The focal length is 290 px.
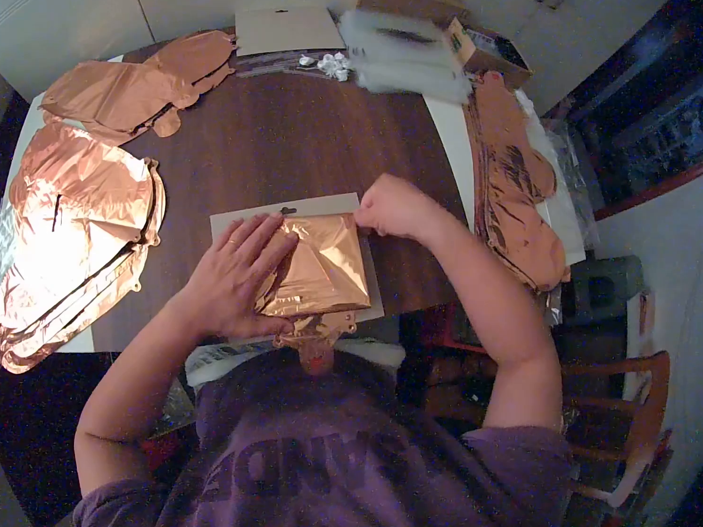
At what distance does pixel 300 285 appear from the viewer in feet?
1.081

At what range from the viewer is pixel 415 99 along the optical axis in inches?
17.12

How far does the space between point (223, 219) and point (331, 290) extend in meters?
0.158

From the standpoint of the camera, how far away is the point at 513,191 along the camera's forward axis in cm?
44.9

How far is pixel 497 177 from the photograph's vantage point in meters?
0.445

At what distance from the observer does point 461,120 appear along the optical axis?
17.48 inches

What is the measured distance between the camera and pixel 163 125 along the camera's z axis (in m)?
0.331

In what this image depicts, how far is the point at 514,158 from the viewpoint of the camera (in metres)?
0.466

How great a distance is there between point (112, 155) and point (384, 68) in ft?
1.527

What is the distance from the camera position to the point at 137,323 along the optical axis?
286mm

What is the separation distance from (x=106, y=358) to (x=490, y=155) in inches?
26.65

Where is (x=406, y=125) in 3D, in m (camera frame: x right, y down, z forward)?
(0.094, -0.219, 0.422)

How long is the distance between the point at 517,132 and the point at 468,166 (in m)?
0.192

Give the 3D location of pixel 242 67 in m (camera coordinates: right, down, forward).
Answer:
(-0.170, -0.328, 0.376)

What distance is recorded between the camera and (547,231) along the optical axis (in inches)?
18.17

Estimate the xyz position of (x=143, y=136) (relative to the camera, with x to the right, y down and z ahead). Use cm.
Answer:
(-30.9, -19.4, 32.3)
